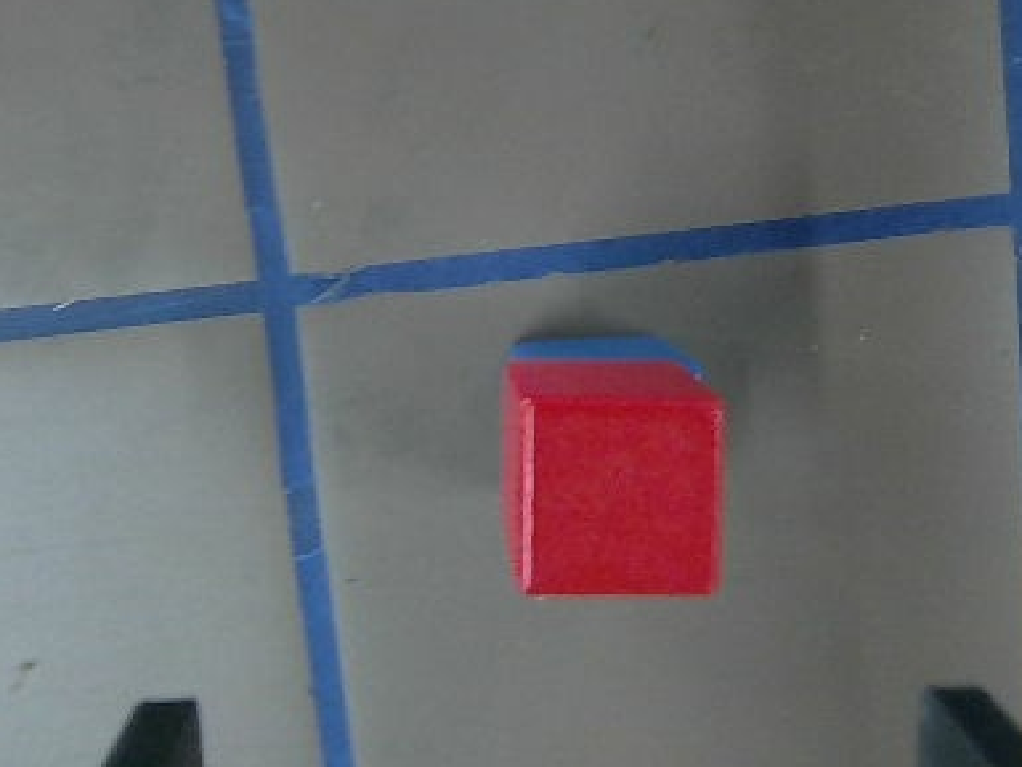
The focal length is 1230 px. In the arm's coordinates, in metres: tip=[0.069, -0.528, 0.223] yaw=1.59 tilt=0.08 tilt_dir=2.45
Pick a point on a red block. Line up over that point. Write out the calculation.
Red block: at (611, 441)
Where the gripper would land: (467, 426)
Error right in the image ≈ 0.030 m
Error up in the image ≈ 0.011 m
Image right, in the arm's axes = (cos(yaw), sin(yaw)) = (cos(1.59), sin(1.59)) = (-0.019, 1.000)
Image up, in the arm's axes = (-sin(yaw), cos(yaw)) = (-1.000, -0.019)
Move = error right × image right + error up × image up = 0.030 × (-0.019, 1.000) + 0.011 × (-1.000, -0.019) = (-0.012, 0.030) m
Goal = tip + move = (0.069, -0.528) + (-0.012, 0.030) = (0.057, -0.498) m
Length of the move = √((-0.012)² + 0.030²) = 0.032 m
Lined up to begin with (within 0.02 m)? 0.032 ≥ 0.02, so no
